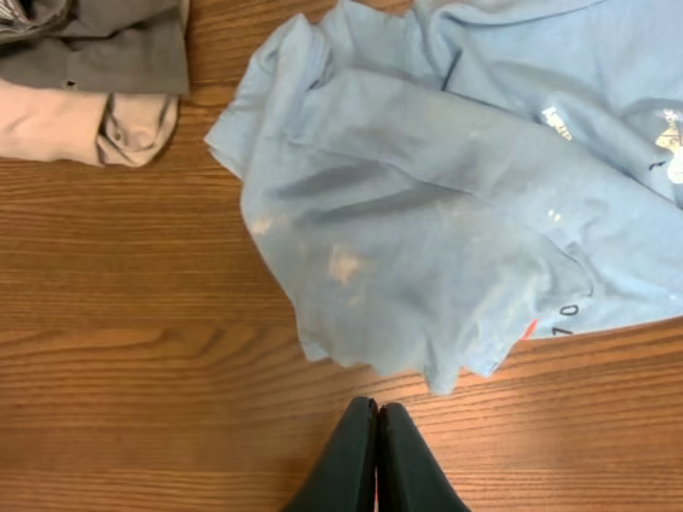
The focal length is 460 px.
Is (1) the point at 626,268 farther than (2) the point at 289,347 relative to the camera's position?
No

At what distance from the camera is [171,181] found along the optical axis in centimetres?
30.9

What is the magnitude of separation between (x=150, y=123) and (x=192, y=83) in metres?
0.04

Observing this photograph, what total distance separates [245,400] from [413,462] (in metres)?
0.30

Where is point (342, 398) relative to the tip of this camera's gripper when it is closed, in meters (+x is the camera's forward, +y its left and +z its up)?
(0.241, 0.006, -0.069)

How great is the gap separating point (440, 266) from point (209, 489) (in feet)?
0.86

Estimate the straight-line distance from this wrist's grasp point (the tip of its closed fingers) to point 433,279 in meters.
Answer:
0.18

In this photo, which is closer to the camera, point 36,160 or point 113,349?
point 36,160

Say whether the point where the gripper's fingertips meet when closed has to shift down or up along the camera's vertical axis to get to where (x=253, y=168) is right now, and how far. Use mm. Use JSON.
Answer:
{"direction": "up", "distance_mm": 84}

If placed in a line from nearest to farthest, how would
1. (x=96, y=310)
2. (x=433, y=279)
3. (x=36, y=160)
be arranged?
1. (x=433, y=279)
2. (x=36, y=160)
3. (x=96, y=310)

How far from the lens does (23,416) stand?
373 millimetres

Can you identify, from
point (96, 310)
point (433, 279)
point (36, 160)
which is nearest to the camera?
point (433, 279)

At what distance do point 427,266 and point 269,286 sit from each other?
0.372 feet

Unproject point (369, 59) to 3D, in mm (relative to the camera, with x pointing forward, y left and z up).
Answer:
(274, -17, 117)

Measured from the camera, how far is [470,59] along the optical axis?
266 millimetres

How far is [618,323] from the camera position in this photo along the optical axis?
293 mm

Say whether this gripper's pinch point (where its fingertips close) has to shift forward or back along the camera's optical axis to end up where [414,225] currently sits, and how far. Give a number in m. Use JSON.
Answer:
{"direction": "forward", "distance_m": 0.167}

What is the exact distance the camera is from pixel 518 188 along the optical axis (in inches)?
10.15

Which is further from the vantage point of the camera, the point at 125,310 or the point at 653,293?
the point at 125,310

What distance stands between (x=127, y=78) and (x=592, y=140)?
264 millimetres

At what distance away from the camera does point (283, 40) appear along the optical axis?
0.26 m

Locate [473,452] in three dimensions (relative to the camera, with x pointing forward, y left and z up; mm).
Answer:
(334, -98, -146)

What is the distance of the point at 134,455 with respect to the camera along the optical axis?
37.1 cm

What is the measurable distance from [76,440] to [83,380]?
54 millimetres

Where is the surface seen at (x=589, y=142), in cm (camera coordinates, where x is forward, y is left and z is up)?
(26.9, -15.1, 6.9)

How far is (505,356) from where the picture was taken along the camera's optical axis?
0.30 meters

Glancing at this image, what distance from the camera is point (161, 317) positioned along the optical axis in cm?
33.6
